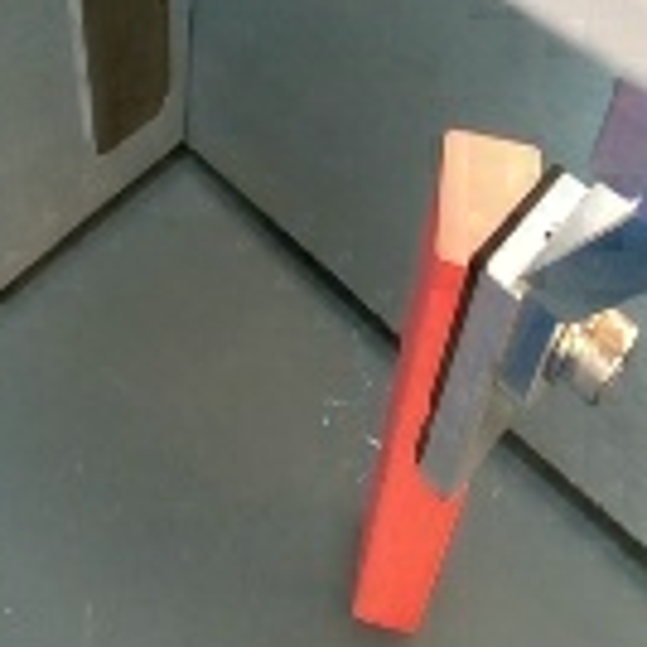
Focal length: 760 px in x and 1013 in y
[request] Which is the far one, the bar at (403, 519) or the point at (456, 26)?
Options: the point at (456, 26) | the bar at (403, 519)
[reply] the point at (456, 26)
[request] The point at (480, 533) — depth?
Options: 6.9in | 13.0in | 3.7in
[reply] 13.0in
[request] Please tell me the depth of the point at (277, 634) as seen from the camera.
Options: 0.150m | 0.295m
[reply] 0.295m
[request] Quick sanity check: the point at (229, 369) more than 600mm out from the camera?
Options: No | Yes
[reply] No
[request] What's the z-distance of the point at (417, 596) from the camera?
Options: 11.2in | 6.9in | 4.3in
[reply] 11.2in
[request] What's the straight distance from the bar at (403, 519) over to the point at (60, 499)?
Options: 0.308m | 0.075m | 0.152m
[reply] 0.152m
